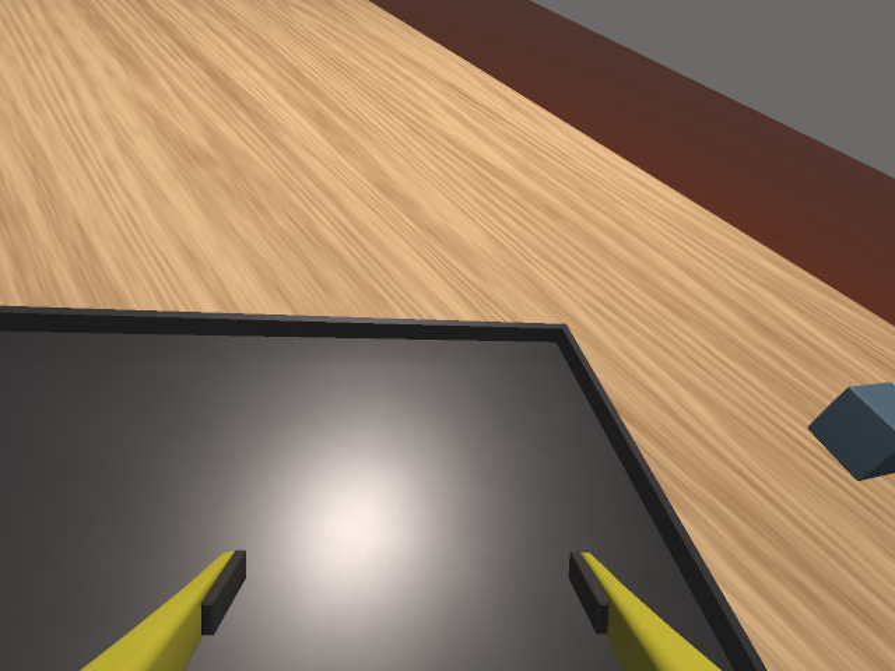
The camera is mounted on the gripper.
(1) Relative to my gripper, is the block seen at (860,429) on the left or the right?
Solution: right
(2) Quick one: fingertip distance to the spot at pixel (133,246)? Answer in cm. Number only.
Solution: 21
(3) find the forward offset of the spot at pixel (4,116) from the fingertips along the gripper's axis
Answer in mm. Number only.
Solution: 223
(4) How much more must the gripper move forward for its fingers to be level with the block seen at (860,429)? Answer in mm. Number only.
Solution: 127
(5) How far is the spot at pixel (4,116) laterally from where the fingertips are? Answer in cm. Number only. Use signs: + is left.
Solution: 23
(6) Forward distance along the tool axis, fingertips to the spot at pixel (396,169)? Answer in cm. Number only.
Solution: 28
